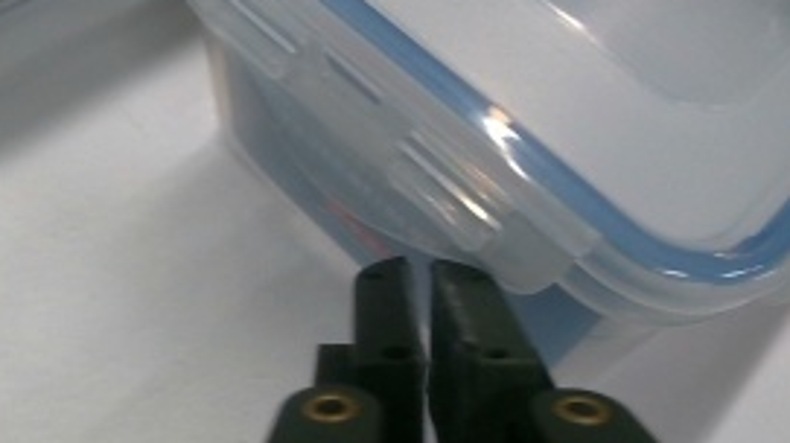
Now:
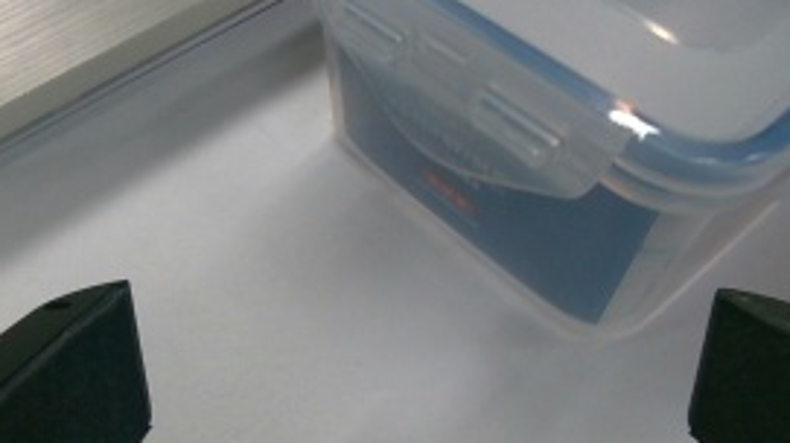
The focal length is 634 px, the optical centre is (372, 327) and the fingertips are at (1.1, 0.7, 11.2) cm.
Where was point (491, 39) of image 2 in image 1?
[415, 76]
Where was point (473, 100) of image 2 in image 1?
[390, 150]
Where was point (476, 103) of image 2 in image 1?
[394, 155]
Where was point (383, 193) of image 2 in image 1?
[277, 209]
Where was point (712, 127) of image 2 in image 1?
[689, 223]
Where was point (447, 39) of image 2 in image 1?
[356, 62]
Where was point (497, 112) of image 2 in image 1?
[420, 171]
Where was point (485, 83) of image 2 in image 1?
[406, 131]
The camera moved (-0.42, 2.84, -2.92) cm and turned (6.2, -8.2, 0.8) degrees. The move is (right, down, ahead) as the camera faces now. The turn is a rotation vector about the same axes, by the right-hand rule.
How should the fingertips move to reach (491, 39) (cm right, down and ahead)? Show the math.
Same point in image 1: (415, 76)
Lens distortion: small
Corrected for the turn = (415, 76) rotated by (-6.2, 8.2, -0.8) degrees = (501, 147)
Shift in y = 147 - 39 = 108 px
Pixels from centre = 147 - 327 = -180 px
Depth = (focal length * move down - pixels from centre * move ahead) / shift = (634 * 2.84 - (-180) * (-2.92)) / 108 = (1800.56 - 525.6) / 108 = 1274.96 / 108 = 11.8 cm
Right of the camera = (x - centre x) * depth / focal length = (491 - 372) * 11.8 / 634 = 2.2 cm
Down from the camera = (y - centre y) * depth / focal length = (39 - 327) * 11.8 / 634 = -5.4 cm
Offset = (right, down, depth) - fingertips = (2.2, -5.4, 11.8) - (1.1, 0.7, 11.2) = (1.1, -6.1, 0.6) cm
Between the fingers? no
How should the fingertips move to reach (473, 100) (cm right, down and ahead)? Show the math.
Same point in image 1: (390, 150)
Lens distortion: small
Corrected for the turn = (390, 150) rotated by (-6.2, 8.2, -0.8) degrees = (478, 219)
Shift in y = 219 - 100 = 119 px
Pixels from centre = 219 - 327 = -108 px
Depth = (focal length * move down - pixels from centre * move ahead) / shift = (634 * 2.84 - (-108) * (-2.92)) / 119 = (1800.56 - 315.36) / 119 = 1485.2 / 119 = 12.5 cm
Right of the camera = (x - centre x) * depth / focal length = (473 - 372) * 12.5 / 634 = 2.0 cm
Down from the camera = (y - centre y) * depth / focal length = (100 - 327) * 12.5 / 634 = -4.5 cm
Offset = (right, down, depth) - fingertips = (2.0, -4.5, 12.5) - (1.1, 0.7, 11.2) = (0.9, -5.2, 1.3) cm
Between the fingers? no
